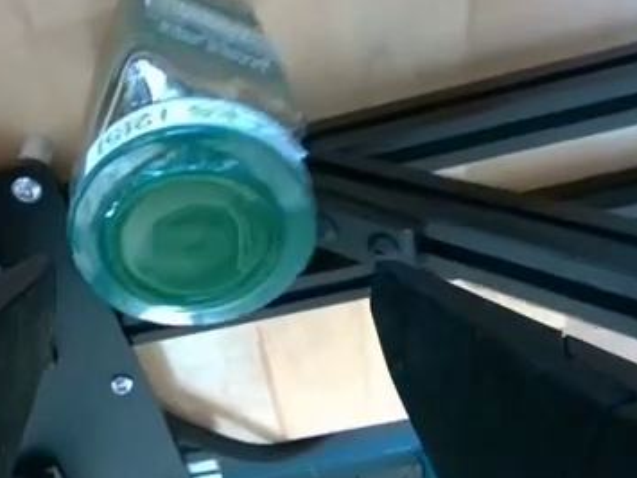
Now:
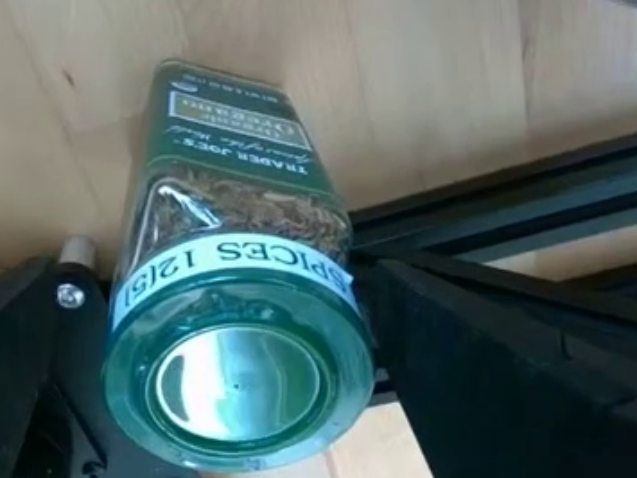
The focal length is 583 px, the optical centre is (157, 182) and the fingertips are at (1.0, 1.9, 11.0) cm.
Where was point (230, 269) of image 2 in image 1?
[199, 124]
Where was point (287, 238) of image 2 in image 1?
[250, 108]
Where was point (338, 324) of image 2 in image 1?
[288, 182]
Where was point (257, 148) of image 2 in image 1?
[224, 44]
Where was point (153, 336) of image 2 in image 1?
[122, 182]
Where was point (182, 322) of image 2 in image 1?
[150, 169]
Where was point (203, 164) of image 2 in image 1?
[174, 50]
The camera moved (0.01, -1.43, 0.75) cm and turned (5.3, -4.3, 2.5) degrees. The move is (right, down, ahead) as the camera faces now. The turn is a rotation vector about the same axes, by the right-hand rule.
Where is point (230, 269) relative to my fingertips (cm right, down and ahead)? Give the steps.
Match in image 1: (199, 124)
Lens distortion: small
Corrected for the turn = (199, 124) rotated by (-5.3, 4.3, -2.5) degrees = (242, 175)
Disparity in y = 175 − 269 = -94 px
Pixels from centre = 175 − 182 = -7 px
Depth = (focal length × move down − pixels from centre × move ahead) ÷ disparity = (583 × (-1.43) − (-7) × 0.75) ÷ (-94) = (-833.69 − (-5.25)) ÷ (-94) = -828.44 ÷ (-94) = 8.8 cm
Right of the camera = (x − centre x) × depth ÷ focal length = (230 − 157) × 8.8 ÷ 583 = 1.1 cm
Down from the camera = (y − centre y) × depth ÷ focal length = (269 − 182) × 8.8 ÷ 583 = 1.3 cm
Offset = (right, down, depth) − fingertips = (1.1, 1.3, 8.8) − (1.0, 1.9, 11.0) = (0.1, -0.6, -2.2) cm
Is that point where the fingertips would close? maybe
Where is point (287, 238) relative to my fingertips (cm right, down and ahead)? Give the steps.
Match in image 1: (250, 108)
Lens distortion: small
Corrected for the turn = (250, 108) rotated by (-5.3, 4.3, -2.5) degrees = (292, 157)
Disparity in y = 157 − 238 = -81 px
Pixels from centre = 157 − 182 = -25 px
Depth = (focal length × move down − pixels from centre × move ahead) ÷ disparity = (583 × (-1.43) − (-25) × 0.75) ÷ (-81) = (-833.69 − (-18.75)) ÷ (-81) = -814.94 ÷ (-81) = 10.1 cm
Right of the camera = (x − centre x) × depth ÷ focal length = (287 − 157) × 10.1 ÷ 583 = 2.3 cm
Down from the camera = (y − centre y) × depth ÷ focal length = (238 − 182) × 10.1 ÷ 583 = 1.0 cm
Offset = (right, down, depth) − fingertips = (2.3, 1.0, 10.1) − (1.0, 1.9, 11.0) = (1.3, -0.9, -0.9) cm
Is that point where the fingertips would close? maybe
